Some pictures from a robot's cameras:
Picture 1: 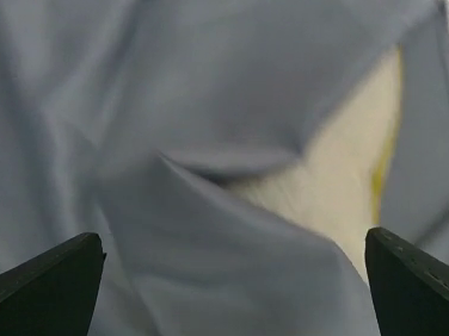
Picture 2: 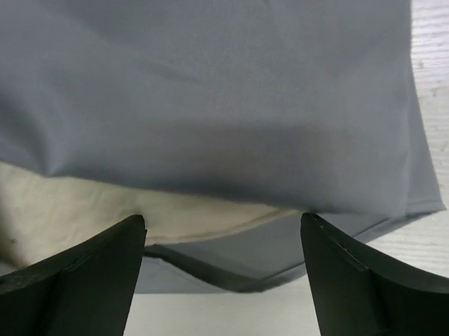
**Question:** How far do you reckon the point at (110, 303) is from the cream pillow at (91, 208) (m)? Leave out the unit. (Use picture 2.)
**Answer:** 0.134

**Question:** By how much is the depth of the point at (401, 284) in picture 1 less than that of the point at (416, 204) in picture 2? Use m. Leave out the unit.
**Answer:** 0.092

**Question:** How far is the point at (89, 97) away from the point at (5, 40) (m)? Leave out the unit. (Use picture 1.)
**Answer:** 0.071

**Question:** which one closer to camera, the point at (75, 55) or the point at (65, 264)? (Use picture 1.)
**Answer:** point at (65, 264)

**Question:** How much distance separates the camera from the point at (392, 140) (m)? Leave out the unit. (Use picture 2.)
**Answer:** 0.195

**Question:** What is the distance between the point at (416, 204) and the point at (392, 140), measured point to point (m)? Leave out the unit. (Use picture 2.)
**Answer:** 0.046

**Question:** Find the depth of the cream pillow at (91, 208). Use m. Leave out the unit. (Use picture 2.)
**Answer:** 0.228

